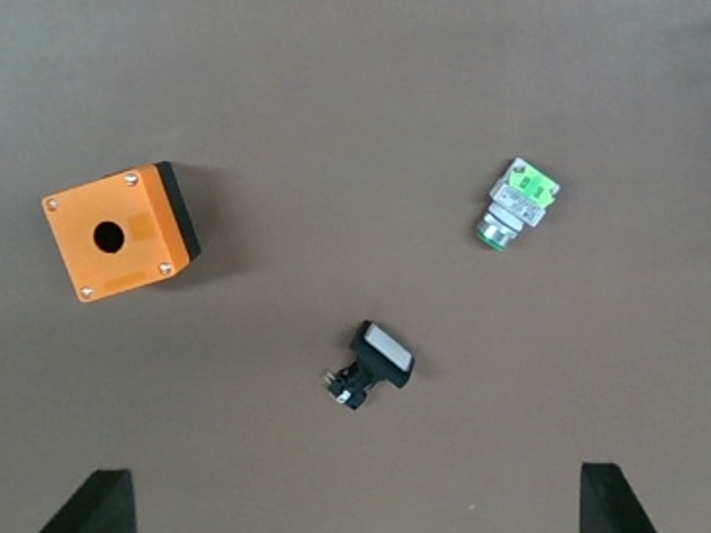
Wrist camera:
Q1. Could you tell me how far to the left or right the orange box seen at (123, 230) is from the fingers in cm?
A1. left 18.1 centimetres

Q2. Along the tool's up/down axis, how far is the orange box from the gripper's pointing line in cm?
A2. up 1.1 centimetres

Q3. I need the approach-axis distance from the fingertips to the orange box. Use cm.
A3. about 34.0 centimetres

